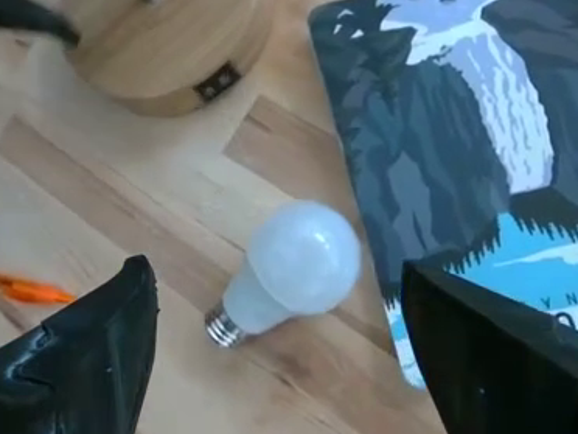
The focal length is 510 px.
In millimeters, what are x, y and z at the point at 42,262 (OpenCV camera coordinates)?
(-161, 30, 315)

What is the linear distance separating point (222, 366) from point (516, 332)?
0.23 meters

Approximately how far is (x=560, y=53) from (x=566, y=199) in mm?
73

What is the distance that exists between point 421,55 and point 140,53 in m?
0.16

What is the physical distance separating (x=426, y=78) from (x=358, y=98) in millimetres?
37

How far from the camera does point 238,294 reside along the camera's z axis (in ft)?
0.84

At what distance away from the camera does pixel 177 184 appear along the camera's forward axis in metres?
0.31

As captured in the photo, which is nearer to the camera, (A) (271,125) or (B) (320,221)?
(B) (320,221)

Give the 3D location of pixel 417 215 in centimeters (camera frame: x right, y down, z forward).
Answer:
(6.6, -0.1, 27.2)

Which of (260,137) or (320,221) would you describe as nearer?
(320,221)

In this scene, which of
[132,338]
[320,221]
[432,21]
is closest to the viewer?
[132,338]

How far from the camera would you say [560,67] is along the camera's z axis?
265 mm

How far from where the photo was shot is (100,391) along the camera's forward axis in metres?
0.07

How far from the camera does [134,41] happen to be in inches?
11.14

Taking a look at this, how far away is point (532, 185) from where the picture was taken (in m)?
0.26

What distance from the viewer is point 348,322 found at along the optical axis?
279mm

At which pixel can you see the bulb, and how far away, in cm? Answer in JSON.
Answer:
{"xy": [277, 287], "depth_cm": 24.0}

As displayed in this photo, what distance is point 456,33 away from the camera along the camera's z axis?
0.899ft
